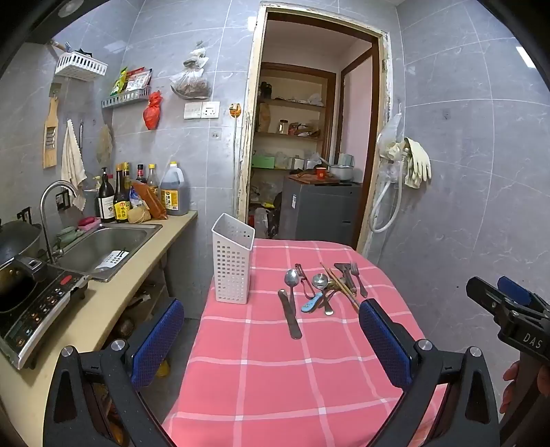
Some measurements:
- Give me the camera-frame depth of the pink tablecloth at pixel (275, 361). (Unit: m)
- ~0.301 m
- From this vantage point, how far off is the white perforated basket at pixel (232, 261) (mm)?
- ~405 mm
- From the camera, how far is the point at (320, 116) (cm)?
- ~204.1 cm
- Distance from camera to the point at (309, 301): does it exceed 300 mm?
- yes
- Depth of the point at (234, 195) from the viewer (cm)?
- ~100.9 cm
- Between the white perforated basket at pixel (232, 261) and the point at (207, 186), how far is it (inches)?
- ~27.1 in
